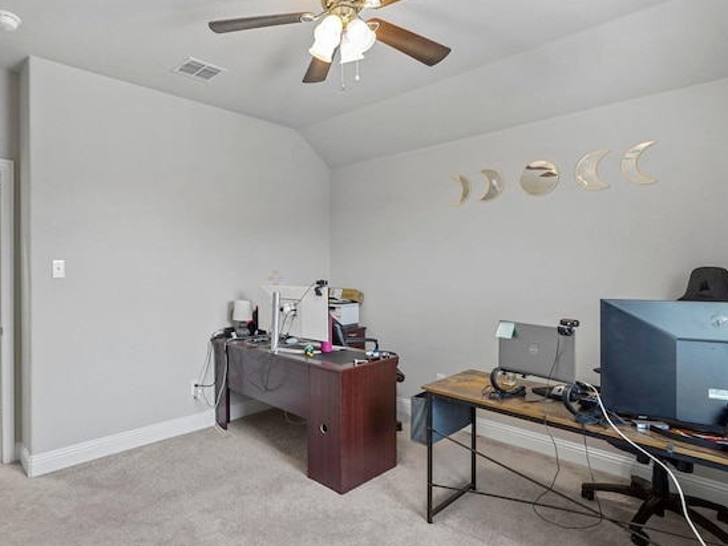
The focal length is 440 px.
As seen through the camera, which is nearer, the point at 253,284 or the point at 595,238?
the point at 595,238

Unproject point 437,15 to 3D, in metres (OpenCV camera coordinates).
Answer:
(0.38, -1.35, 2.32)

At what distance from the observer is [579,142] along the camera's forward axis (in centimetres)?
304

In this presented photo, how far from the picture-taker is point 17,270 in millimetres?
2892

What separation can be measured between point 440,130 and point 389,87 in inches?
23.9

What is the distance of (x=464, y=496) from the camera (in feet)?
8.57

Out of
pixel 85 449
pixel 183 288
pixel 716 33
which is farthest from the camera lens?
pixel 183 288

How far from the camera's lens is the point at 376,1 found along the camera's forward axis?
1.80 m

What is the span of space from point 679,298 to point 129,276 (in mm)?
3642

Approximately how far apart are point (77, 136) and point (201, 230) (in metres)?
1.08

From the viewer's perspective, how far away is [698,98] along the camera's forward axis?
8.60 ft

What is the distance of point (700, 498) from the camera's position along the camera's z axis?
2.50 metres

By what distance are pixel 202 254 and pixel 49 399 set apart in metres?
1.47

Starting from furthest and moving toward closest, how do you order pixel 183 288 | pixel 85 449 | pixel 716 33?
pixel 183 288, pixel 85 449, pixel 716 33

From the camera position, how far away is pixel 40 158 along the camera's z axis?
2748 mm

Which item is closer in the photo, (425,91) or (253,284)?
(425,91)

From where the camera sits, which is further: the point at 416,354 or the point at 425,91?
the point at 416,354

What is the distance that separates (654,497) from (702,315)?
1256 millimetres

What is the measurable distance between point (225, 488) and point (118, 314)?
1.47 m

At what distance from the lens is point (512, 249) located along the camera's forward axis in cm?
337

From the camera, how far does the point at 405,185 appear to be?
403 centimetres

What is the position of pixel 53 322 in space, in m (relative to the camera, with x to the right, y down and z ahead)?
(-2.07, 0.33, 2.81)

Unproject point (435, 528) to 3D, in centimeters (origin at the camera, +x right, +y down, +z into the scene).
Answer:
(36, 132, 228)
